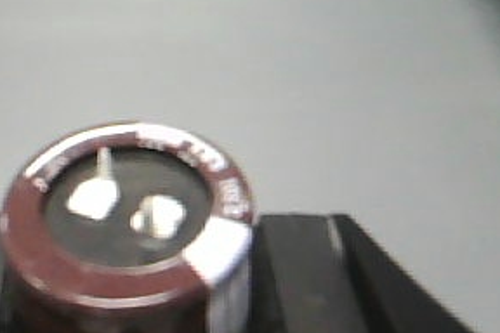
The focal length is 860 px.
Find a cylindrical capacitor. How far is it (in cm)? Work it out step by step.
Location: (125, 226)
Opposite edges: (18, 305), (247, 305)
Size in the image = 247 − 18 = 229 px
Real size ≈ 2.9 cm
Distance from the camera = focal length × real size / size in the image = 860 × 2.9 / 229 = 10.9 cm
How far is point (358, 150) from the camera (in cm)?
156.7
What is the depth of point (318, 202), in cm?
147.3
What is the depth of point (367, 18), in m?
1.887
